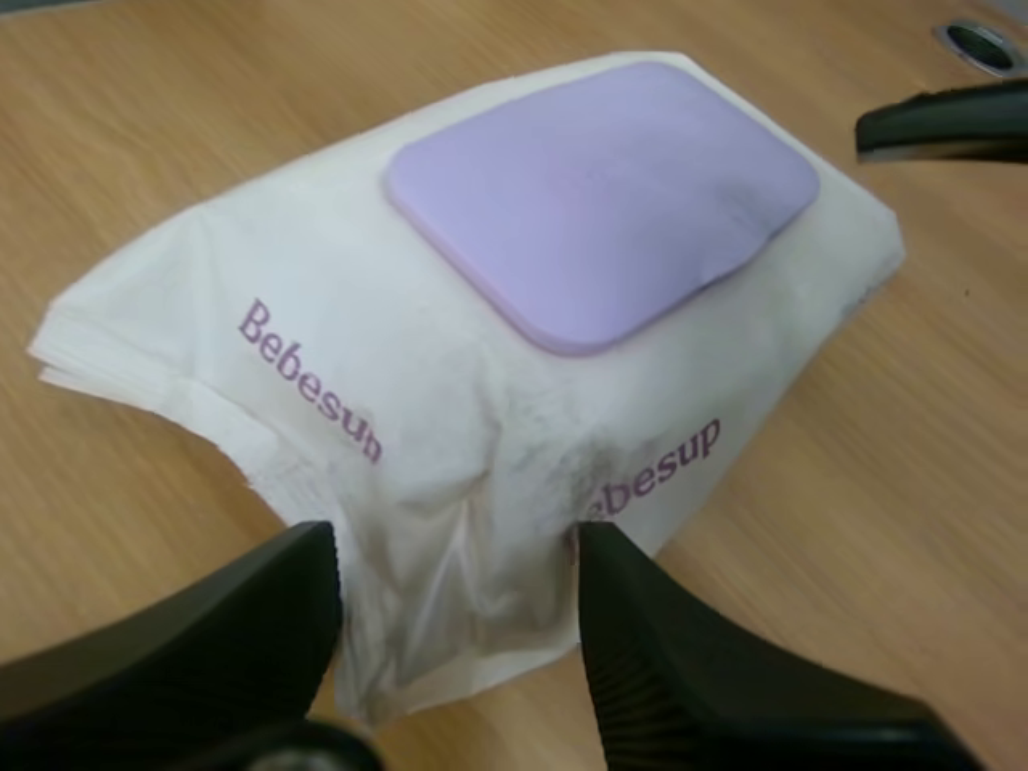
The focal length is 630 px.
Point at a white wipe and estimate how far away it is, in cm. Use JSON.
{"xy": [283, 320], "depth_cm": 12.5}
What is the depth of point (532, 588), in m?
0.118
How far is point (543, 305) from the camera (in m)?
0.123
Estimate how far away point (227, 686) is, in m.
0.078
